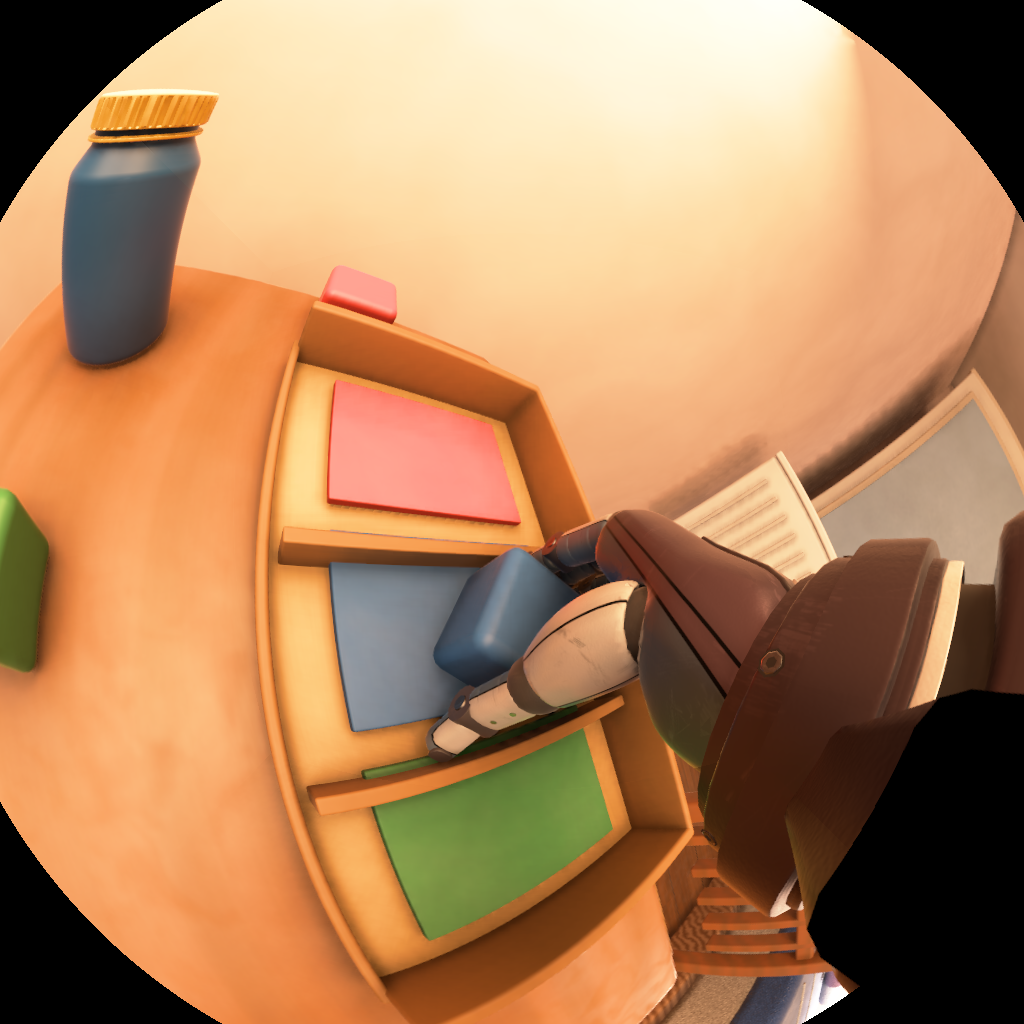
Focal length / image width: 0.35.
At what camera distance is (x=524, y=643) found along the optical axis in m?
0.115

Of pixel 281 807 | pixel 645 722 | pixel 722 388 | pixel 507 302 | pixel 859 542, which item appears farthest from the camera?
pixel 859 542

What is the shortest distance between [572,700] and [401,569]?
87mm

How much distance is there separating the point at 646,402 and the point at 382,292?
0.544m

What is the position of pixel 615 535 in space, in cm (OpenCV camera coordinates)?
(3.1, 0.7, 10.2)

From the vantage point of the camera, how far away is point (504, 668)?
11.1 cm

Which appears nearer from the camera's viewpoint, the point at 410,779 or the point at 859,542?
the point at 410,779

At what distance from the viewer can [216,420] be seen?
121mm

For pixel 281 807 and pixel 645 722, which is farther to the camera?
pixel 645 722

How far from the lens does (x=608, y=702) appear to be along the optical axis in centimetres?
15.2

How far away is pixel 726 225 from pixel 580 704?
1.803ft

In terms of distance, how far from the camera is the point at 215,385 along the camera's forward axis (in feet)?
0.414

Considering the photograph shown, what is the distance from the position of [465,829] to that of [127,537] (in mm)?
165

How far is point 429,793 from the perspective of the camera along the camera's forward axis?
0.309 ft

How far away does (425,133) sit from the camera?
17.4 cm

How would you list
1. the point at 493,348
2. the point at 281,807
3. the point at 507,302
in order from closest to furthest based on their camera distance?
the point at 281,807
the point at 507,302
the point at 493,348

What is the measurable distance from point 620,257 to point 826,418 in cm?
111.1

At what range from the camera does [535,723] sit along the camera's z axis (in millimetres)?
137

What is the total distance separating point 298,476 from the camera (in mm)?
132

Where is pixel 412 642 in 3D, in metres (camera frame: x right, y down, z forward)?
(-0.038, 0.049, 0.124)

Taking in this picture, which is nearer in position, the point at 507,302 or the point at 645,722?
the point at 645,722

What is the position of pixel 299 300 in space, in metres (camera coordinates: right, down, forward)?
(-0.154, -0.153, 0.193)

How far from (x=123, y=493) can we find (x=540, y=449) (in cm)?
22.9
